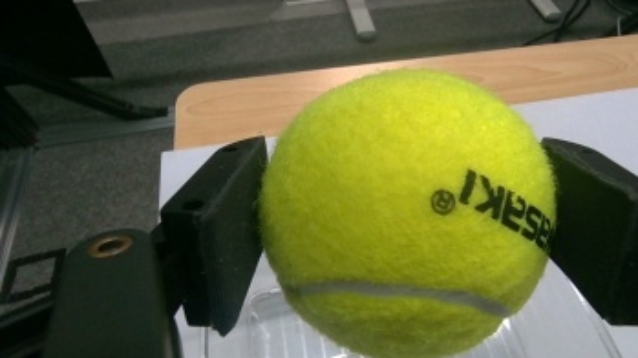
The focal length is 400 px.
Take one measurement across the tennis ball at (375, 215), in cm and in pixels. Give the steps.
True size ≈ 6.8 cm
Edges: (260, 215), (554, 215)
Size in pixels = 554 − 260 = 294 px
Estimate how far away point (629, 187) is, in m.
0.081
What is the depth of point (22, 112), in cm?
110.3
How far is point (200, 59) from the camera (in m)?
1.400
